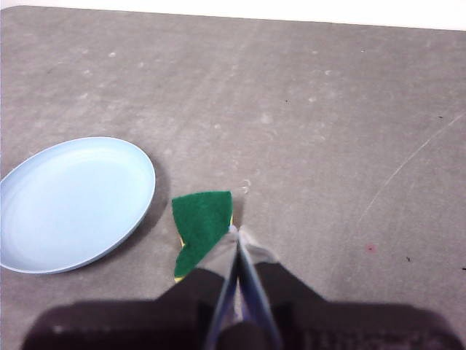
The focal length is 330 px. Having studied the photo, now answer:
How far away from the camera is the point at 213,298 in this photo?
8.0 cm

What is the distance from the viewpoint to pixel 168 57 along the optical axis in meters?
0.649

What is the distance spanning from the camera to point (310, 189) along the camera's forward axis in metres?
0.409

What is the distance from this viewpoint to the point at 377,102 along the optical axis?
0.515 metres

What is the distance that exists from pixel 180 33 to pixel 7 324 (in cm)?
61.1

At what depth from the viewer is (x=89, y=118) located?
20.86 inches

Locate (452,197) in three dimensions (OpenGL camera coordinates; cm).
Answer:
(25.1, -2.7, -38.8)

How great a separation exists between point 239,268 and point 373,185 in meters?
0.337

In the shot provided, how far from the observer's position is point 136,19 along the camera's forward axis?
77.5 centimetres

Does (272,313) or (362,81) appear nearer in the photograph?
(272,313)

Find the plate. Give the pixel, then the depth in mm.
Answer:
(73, 201), 407 mm

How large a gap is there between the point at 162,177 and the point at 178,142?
6.9 centimetres

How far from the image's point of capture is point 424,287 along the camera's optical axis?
320mm

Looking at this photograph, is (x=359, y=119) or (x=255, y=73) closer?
(x=359, y=119)

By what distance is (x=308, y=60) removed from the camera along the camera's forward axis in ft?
2.000

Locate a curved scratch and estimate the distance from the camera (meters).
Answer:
(403, 164), 0.426 meters

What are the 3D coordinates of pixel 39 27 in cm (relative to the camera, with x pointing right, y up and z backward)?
(-47.2, 34.8, -77.8)

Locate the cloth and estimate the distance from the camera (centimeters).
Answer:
[201, 228], 34.1 centimeters

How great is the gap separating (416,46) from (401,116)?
22.4 centimetres

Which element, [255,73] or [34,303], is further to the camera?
[255,73]
